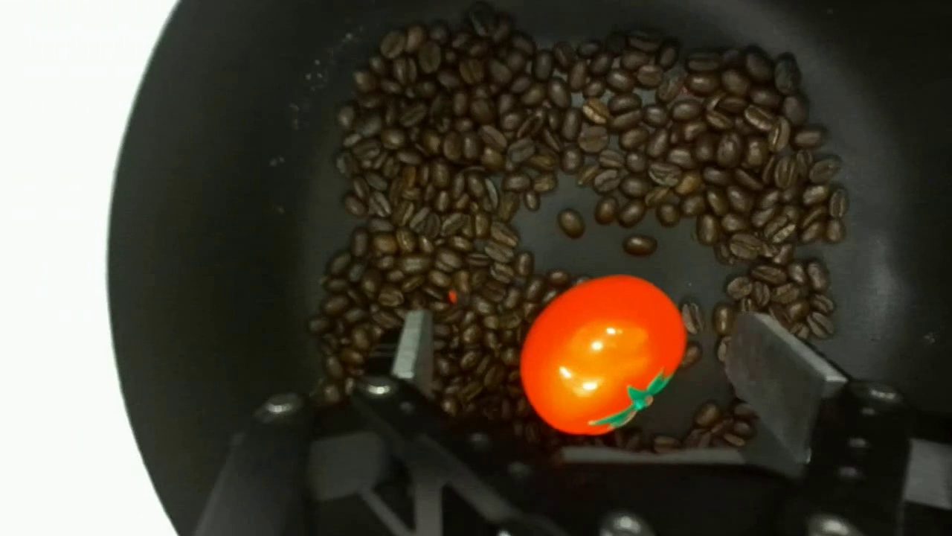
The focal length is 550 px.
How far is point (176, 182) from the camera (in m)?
0.15
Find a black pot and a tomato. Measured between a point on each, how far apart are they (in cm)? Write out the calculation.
Black pot: at (201, 224), depth ≈ 16.8 cm
Tomato: at (595, 328), depth ≈ 17.5 cm
Difference in the image plane ≈ 12.7 cm
Depth difference = 17.5 − 16.8 = 0.7 cm
Straight-line distance = √(difference in the image plane² + depth difference²) = √(12.7² + 0.7²) = 12.7 cm
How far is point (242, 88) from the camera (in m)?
0.16
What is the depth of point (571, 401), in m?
0.18
